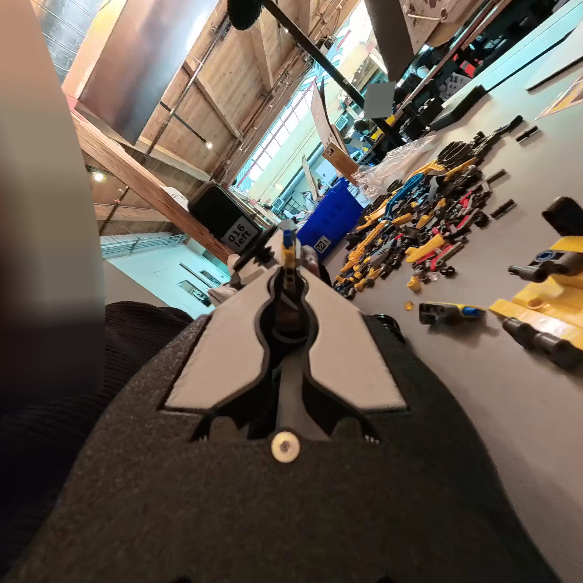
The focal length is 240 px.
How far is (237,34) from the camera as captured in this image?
379.2 cm

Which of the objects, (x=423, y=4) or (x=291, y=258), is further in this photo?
(x=423, y=4)

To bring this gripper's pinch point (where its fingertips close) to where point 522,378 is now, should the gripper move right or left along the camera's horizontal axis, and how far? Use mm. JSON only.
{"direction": "right", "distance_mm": 102}

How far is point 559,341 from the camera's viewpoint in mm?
92

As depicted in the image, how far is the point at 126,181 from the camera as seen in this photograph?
1.903m

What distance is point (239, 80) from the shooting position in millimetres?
4647

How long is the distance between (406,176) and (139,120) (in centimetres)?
274.4

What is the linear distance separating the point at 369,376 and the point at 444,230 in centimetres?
22.2

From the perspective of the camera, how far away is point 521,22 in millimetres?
1648

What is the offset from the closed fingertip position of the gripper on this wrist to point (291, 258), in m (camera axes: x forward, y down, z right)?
(-0.017, -0.004, 0.000)

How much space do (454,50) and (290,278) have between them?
103.94 inches

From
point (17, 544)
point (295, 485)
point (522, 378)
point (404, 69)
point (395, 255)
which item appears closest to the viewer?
point (295, 485)

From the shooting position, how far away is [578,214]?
4.06 inches

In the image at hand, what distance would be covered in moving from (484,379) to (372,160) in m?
5.076

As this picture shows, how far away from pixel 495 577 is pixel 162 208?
93.44 inches

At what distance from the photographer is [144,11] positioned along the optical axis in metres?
1.848

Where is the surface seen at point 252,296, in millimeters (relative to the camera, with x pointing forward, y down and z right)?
(105, 2, -17)

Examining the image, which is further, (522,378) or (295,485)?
(522,378)

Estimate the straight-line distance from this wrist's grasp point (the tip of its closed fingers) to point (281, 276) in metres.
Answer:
0.030

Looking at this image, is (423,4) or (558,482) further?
(423,4)

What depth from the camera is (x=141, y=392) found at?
0.067 metres

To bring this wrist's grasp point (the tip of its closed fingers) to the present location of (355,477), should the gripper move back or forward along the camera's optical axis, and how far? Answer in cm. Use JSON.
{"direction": "back", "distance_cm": 10.5}

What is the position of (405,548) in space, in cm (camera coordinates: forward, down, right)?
(3.9, 4.1, 1.8)

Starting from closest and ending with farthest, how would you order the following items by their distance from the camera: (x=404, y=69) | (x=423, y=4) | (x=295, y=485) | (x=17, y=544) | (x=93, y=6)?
(x=295, y=485), (x=17, y=544), (x=423, y=4), (x=404, y=69), (x=93, y=6)

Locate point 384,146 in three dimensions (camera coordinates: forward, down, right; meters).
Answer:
(4.160, -2.466, 1.583)

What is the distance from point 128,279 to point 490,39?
4.482m

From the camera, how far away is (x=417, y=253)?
246 millimetres
